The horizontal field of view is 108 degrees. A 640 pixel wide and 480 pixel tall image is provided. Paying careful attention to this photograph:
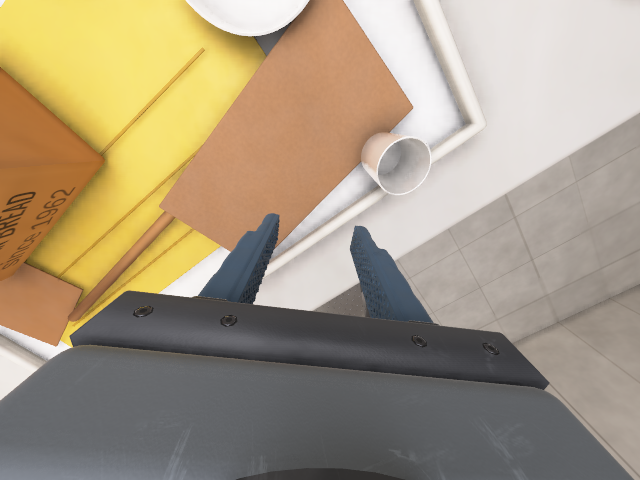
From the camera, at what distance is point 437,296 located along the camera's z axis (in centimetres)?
137.1

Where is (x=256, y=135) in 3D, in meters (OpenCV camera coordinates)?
(-0.087, -0.143, 0.321)

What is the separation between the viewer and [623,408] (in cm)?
107.3

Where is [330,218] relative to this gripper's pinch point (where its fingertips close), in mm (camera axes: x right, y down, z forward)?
(21, -29, 185)

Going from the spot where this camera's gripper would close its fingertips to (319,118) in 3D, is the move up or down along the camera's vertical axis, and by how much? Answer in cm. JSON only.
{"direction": "up", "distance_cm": 16.0}

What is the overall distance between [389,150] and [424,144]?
71 mm

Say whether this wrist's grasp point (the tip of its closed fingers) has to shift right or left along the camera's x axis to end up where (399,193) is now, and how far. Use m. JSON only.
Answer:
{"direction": "right", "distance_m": 0.109}

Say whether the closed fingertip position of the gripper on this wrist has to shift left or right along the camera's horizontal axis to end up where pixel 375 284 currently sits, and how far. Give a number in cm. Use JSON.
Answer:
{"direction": "right", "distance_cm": 3.5}

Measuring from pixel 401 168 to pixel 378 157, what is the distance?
3.20 inches

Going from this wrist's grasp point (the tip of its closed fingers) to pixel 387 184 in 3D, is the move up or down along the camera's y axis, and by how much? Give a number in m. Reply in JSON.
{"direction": "up", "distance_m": 0.072}

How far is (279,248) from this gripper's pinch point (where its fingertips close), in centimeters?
22.4

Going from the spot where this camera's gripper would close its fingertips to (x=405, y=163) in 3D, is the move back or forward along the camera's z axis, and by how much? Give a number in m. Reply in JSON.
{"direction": "forward", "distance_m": 0.134}

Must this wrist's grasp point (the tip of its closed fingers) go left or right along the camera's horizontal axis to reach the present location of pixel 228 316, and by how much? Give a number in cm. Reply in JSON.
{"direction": "left", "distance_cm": 2.4}

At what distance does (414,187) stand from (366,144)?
9.3 centimetres

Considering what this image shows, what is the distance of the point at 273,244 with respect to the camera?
18.5cm

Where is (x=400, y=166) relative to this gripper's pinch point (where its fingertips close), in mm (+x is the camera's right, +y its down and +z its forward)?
(124, -103, 143)

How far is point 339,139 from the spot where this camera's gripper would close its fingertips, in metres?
0.192

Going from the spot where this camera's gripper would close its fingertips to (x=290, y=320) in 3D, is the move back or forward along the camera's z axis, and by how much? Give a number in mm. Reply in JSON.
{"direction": "back", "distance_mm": 135}

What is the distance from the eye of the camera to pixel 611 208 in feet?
3.882

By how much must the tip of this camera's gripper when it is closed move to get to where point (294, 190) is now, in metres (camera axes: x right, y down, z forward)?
(-0.036, -0.071, 0.158)
